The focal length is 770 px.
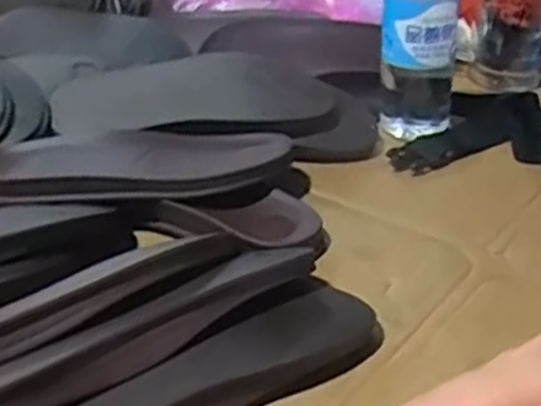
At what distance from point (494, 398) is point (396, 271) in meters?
0.314

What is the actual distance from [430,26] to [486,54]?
0.706 feet

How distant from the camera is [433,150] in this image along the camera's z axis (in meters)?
0.636

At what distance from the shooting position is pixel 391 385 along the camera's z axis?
412mm

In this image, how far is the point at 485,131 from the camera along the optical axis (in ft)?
2.199

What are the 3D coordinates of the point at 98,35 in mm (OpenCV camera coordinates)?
(-149, -150, 744)

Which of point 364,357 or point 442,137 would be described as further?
point 442,137

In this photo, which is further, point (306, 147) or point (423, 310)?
point (306, 147)

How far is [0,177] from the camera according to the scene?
1.808ft

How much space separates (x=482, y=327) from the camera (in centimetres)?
45.1

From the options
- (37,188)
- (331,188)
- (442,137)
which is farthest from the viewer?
(442,137)

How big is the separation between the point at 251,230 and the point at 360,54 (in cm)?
24.0

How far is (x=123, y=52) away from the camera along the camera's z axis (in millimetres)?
719

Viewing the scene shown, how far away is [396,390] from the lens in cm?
40.8

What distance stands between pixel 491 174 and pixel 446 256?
0.416ft

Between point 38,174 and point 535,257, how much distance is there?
1.119 feet

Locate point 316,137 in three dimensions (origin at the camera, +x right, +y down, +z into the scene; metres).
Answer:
(0.038, -0.053, 0.630)

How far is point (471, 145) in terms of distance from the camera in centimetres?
66.4

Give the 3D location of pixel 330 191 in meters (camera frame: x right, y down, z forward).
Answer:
(0.046, -0.009, 0.591)

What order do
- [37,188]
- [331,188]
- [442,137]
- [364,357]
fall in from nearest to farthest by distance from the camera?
[364,357], [37,188], [331,188], [442,137]

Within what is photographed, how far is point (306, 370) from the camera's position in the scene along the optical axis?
403 mm

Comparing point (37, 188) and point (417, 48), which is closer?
point (37, 188)

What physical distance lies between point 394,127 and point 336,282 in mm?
223
